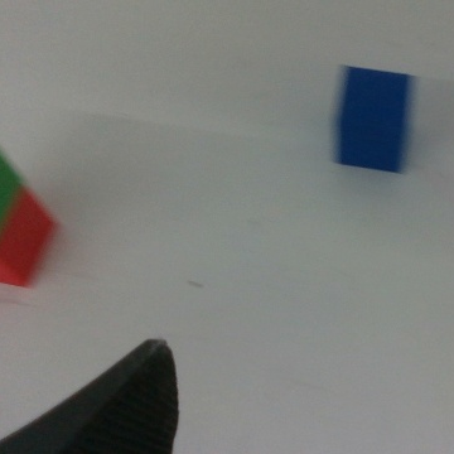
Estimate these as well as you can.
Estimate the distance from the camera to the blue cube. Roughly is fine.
388 mm from the camera.
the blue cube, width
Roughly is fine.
Around 45 mm across.
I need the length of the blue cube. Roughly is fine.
I'd say 69 mm.
